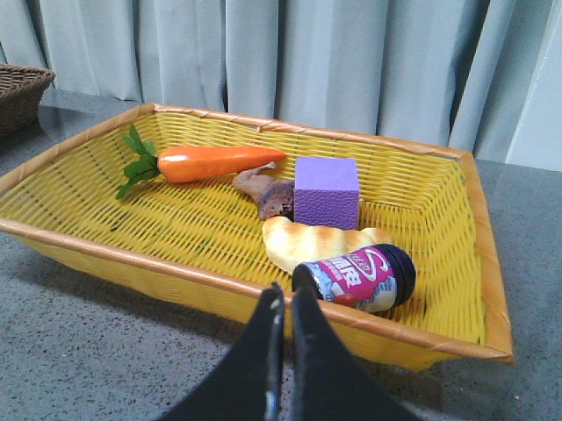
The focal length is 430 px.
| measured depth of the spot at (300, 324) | 0.090 meters |
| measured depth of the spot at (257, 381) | 0.072 meters |
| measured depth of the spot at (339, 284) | 0.291 meters |
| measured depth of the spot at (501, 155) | 0.631 meters |
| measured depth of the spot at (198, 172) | 0.477 meters |
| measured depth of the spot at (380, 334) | 0.235 meters |
